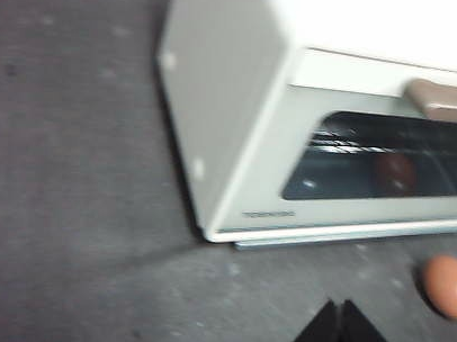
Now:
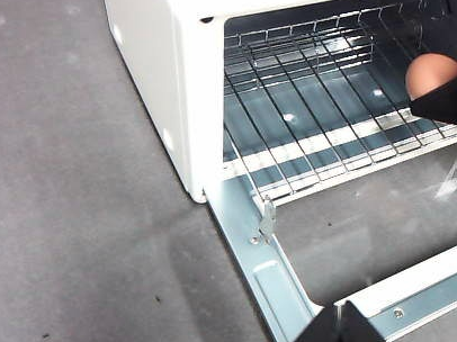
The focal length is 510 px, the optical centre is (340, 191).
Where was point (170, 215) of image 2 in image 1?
[169, 248]
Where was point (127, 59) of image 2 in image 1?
[170, 85]
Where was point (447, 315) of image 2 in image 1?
out of view
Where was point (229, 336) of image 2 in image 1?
out of view
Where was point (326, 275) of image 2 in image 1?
out of view
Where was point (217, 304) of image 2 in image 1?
out of view
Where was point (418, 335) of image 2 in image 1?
out of view
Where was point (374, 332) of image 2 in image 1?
on the gripper
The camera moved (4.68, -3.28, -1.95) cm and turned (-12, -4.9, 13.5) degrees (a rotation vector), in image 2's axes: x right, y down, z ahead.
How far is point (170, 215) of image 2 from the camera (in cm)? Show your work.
Same point in image 1: (169, 248)
Lens distortion: small
Corrected for the turn = (169, 248) rotated by (12, 4.9, -13.5) degrees = (222, 174)
Shift in x = 222 - 170 = 52 px
Pixels from centre = 222 - 340 = -118 px
Depth = (focal length × move right - pixels from centre × move ahead) / shift = (510 × 4.68 - (-118) × (-1.95)) / 52 = (2386.8 - 230.1) / 52 = 2156.7 / 52 = 41.5 cm
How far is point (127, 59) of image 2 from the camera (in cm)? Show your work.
Same point in image 1: (170, 85)
Lens distortion: small
Corrected for the turn = (170, 85) rotated by (12, 4.9, -13.5) degrees = (175, 13)
Shift in x = 175 - 127 = 48 px
Pixels from centre = 175 - 340 = -165 px
Depth = (focal length × move right - pixels from centre × move ahead) / shift = (510 × 4.68 - (-165) × (-1.95)) / 48 = (2386.8 - 321.75) / 48 = 2065.05 / 48 = 43.0 cm
